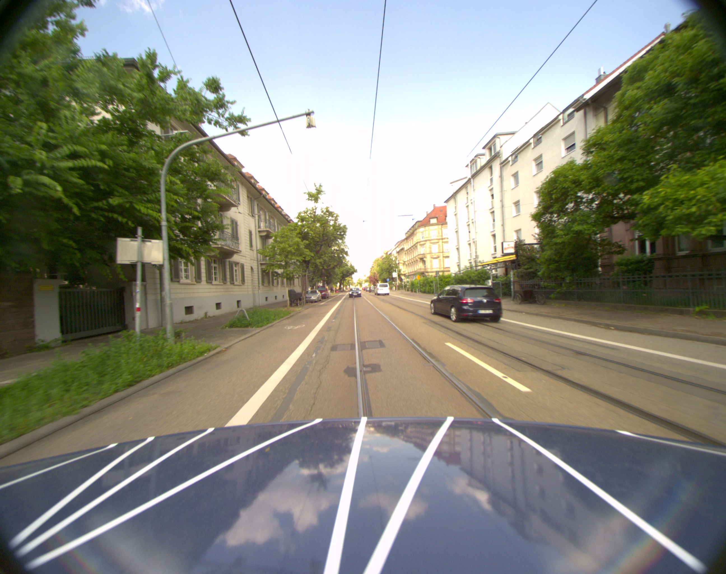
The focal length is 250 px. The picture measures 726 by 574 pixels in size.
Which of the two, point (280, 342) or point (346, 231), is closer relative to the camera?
point (280, 342)

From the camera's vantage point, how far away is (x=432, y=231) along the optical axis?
61754mm

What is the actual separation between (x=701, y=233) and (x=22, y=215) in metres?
15.3

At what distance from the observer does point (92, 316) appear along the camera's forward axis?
35.7ft

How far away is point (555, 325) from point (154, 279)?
56.1 feet

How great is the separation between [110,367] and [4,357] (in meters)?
4.55

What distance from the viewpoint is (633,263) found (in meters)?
13.7

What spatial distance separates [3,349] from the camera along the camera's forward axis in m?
6.44

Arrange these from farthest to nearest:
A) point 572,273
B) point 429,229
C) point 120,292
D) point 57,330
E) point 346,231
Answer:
1. point 429,229
2. point 346,231
3. point 572,273
4. point 120,292
5. point 57,330

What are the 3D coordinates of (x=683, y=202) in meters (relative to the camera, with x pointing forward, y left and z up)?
(6.43, -8.06, 2.20)

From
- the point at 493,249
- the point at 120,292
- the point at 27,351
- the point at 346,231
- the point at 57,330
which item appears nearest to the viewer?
the point at 27,351

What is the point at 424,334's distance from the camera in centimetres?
864

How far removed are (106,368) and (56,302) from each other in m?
4.74

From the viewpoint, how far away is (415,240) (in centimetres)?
6764

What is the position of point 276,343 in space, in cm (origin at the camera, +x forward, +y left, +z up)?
(847, 291, -177)

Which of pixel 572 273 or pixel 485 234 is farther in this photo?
pixel 485 234

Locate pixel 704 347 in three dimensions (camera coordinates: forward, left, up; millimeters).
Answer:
(6157, -8210, -1401)

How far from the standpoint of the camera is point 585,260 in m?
13.0

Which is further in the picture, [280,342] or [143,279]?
[143,279]

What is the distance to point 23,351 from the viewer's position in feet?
22.5

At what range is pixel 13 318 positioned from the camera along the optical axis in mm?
6694

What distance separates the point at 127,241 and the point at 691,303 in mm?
20639

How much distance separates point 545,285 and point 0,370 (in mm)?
22698
